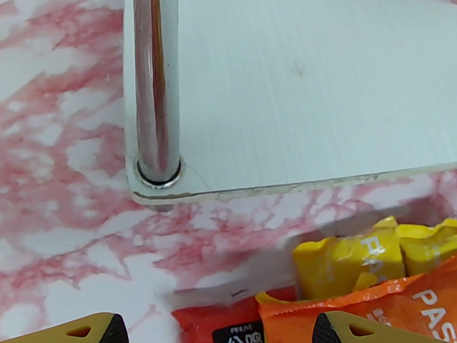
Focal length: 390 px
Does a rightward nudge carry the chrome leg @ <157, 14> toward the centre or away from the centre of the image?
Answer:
Toward the centre.
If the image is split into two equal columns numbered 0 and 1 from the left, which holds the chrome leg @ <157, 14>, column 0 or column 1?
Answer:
Column 0.
